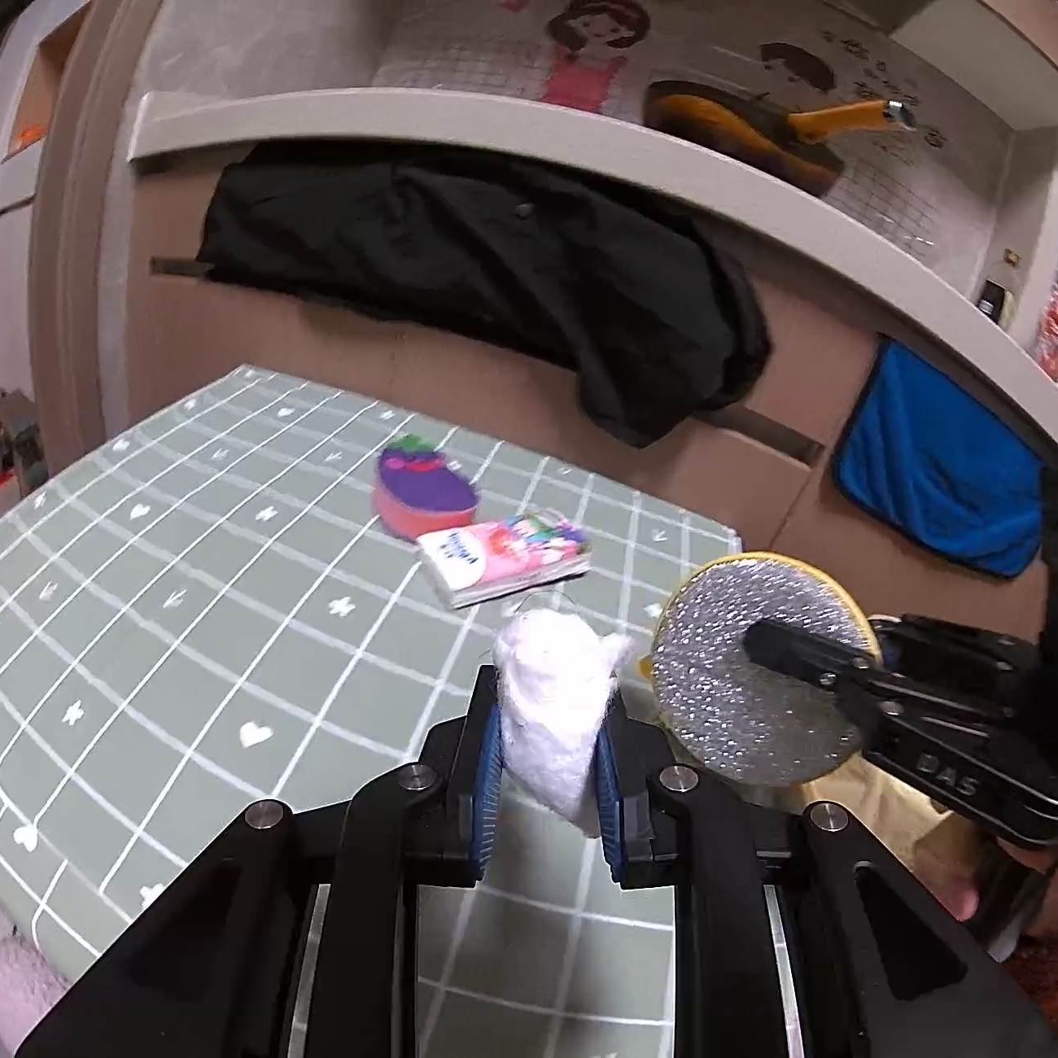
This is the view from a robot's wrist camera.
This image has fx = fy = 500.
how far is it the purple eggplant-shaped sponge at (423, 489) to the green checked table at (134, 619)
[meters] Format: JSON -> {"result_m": 0.214}
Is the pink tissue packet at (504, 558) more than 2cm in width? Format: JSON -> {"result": true}
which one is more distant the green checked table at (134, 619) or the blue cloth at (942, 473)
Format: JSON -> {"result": "blue cloth"}
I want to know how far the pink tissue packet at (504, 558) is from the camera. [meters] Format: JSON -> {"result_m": 0.316}
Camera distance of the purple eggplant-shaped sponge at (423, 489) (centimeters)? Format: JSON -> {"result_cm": 34.2}
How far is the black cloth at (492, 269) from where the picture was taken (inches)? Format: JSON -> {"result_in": 15.2}
